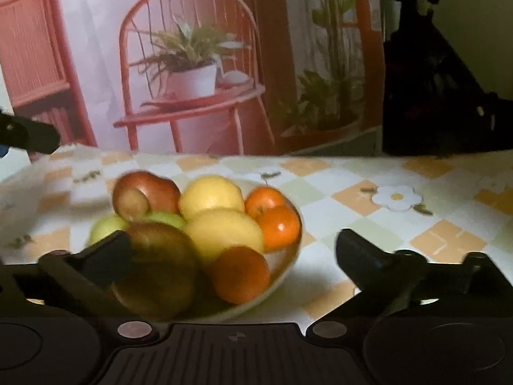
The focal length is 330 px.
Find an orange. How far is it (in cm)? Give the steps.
Position in the image: (242, 274)
Endpoints: (213, 289), (265, 259)
Apparent span = sqrt((265 - 213)^2 + (289 - 259)^2) = 60 px
Physical span: about 3.9 cm
Depth = focal length * physical span / apparent span = 330 * 3.9 / 60 = 21.4 cm
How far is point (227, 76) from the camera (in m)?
0.971
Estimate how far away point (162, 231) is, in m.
0.203
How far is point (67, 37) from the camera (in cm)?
77.0
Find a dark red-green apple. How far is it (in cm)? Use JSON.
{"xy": [159, 275], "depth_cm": 18.2}
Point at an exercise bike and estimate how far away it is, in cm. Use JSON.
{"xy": [470, 75], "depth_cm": 87.5}
